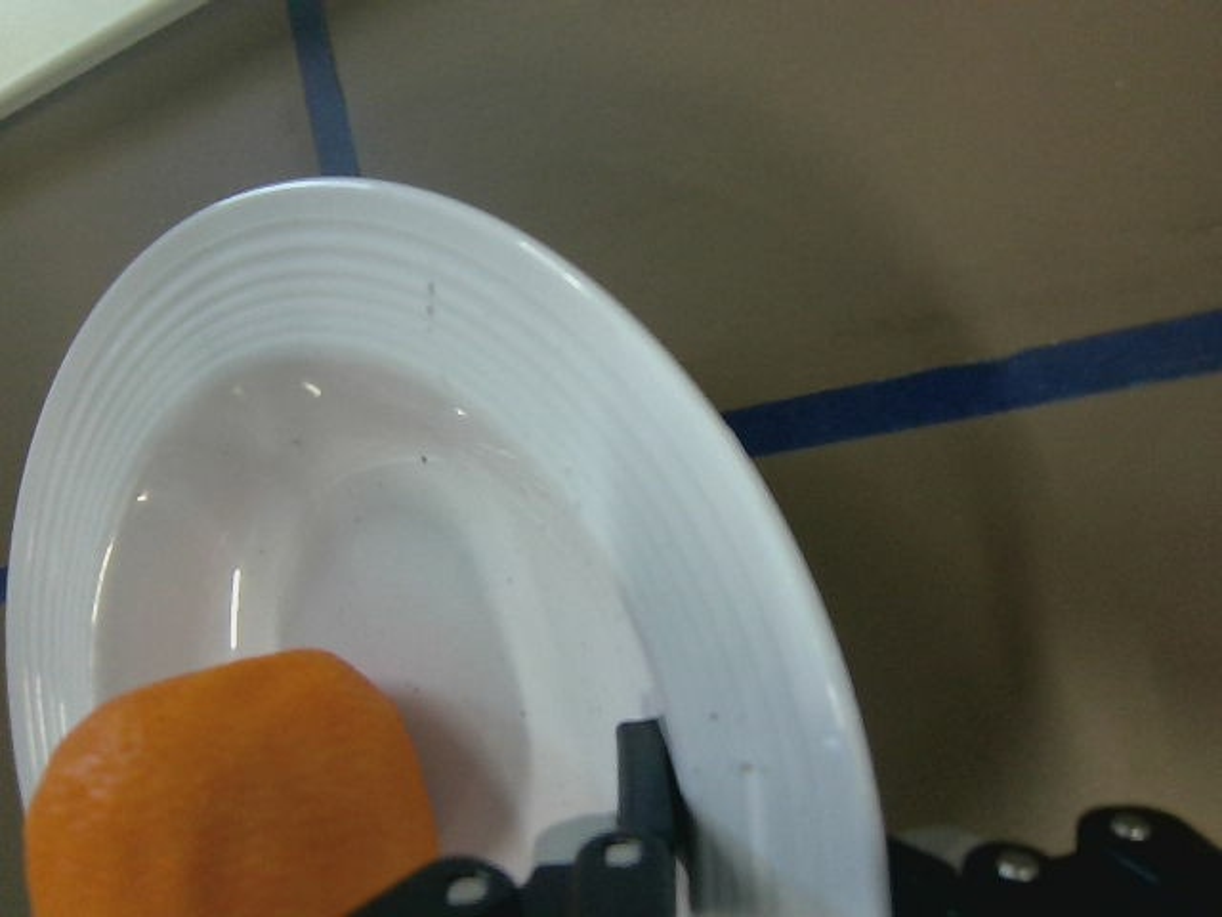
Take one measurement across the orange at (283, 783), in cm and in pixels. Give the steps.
Physical span: about 6.7 cm
Edges: (41, 783), (422, 783)
Apparent span = 422 - 41 = 381 px
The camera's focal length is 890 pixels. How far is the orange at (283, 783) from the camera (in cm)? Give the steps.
Distance from the camera = focal length * physical span / apparent span = 890 * 6.7 / 381 = 15.7 cm
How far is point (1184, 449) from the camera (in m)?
0.146
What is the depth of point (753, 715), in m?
0.121
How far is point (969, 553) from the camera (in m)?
0.158
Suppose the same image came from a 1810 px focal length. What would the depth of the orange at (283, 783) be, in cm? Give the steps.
Distance from the camera = focal length * physical span / apparent span = 1810 * 6.7 / 381 = 31.8 cm
